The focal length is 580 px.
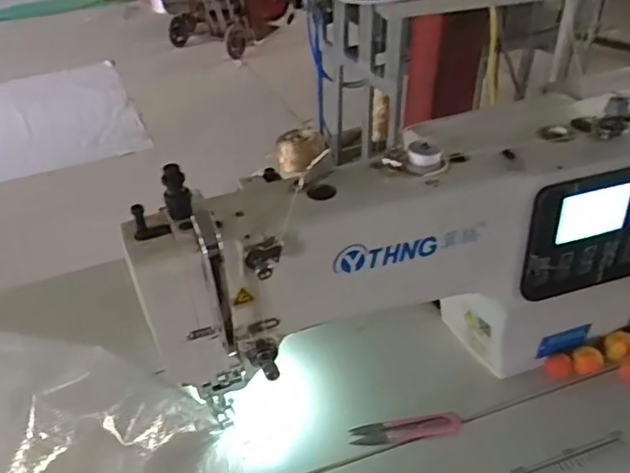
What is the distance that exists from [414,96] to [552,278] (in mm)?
813

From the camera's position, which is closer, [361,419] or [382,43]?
[361,419]

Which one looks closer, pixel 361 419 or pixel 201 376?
pixel 201 376

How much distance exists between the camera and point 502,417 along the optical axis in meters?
0.59

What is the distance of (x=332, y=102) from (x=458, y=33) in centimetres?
111.8

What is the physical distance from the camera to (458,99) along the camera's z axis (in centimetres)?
116.7

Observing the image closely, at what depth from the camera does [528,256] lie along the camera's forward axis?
478 mm

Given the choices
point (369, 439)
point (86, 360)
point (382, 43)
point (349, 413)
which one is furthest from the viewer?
point (382, 43)

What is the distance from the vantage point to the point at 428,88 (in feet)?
3.89

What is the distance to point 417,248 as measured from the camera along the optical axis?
17.61 inches

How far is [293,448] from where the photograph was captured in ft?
1.95

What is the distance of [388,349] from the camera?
65.8cm

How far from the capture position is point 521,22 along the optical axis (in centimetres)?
118.0

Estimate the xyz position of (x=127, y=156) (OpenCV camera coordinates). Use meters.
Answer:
(-0.773, -0.309, 2.397)

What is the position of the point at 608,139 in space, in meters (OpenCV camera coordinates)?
(0.222, -0.068, 0.483)

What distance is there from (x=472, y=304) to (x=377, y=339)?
14.6 cm

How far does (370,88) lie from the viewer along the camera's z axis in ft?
6.41

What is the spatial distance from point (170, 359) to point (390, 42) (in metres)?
1.45

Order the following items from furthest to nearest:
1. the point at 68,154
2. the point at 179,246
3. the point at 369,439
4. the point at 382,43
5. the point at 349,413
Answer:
the point at 68,154
the point at 382,43
the point at 349,413
the point at 369,439
the point at 179,246

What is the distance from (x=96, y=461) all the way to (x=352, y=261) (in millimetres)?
253

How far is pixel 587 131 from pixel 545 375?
228 millimetres

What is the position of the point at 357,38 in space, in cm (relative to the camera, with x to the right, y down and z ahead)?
(12.0, -58.0, 191.5)

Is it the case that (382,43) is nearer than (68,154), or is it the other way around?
(382,43)
